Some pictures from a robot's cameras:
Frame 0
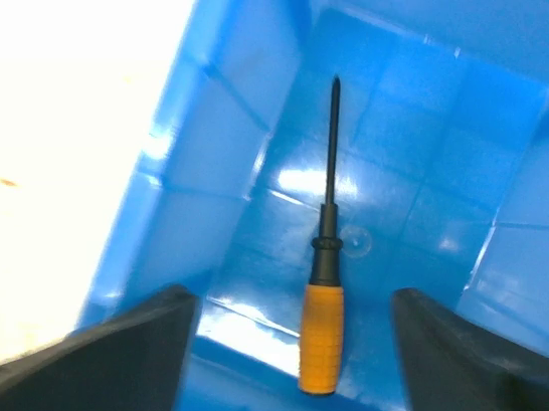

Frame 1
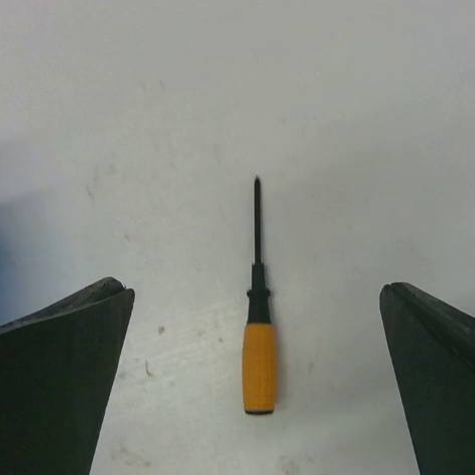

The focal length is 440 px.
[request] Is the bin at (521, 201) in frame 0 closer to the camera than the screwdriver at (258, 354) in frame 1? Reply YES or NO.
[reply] YES
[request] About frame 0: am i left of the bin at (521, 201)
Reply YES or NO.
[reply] YES
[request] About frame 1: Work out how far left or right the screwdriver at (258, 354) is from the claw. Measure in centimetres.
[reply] right 0.1 centimetres
